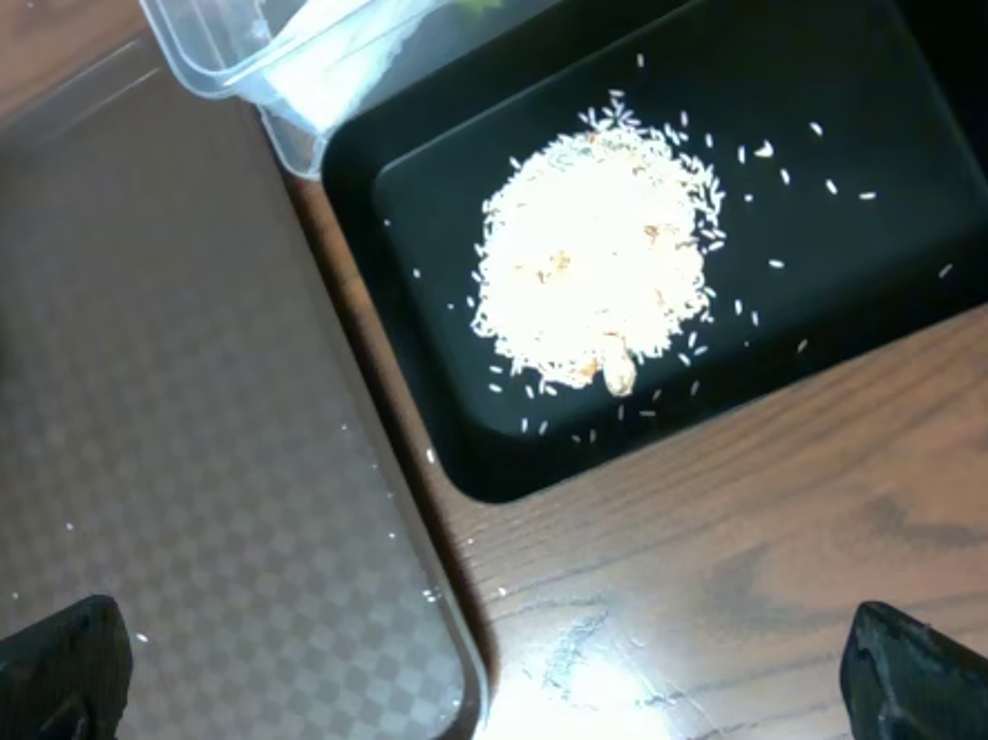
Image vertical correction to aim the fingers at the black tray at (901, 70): Up.
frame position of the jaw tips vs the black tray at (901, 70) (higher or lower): Lower.
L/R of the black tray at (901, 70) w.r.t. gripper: Right.
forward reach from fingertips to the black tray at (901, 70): 10.7 inches.
